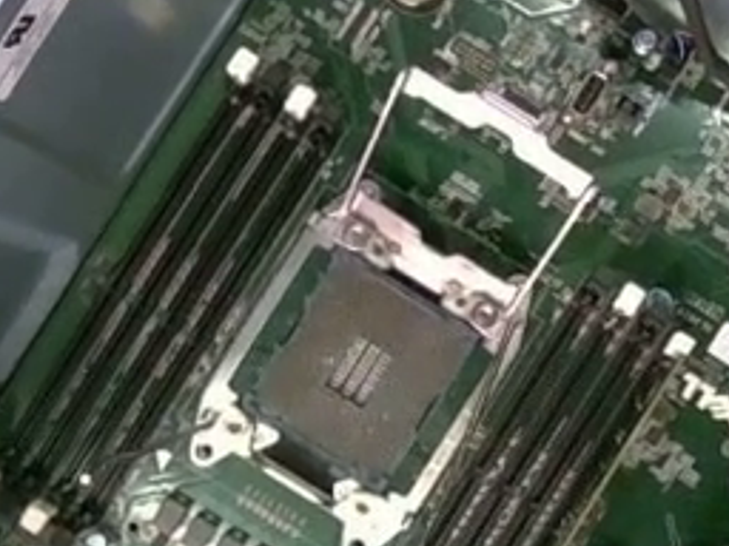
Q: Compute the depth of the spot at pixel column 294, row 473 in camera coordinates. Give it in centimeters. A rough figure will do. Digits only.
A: 35
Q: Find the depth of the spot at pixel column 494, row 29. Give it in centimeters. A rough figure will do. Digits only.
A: 36
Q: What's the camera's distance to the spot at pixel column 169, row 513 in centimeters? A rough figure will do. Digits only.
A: 35
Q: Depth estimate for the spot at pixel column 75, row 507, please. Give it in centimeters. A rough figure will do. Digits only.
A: 35
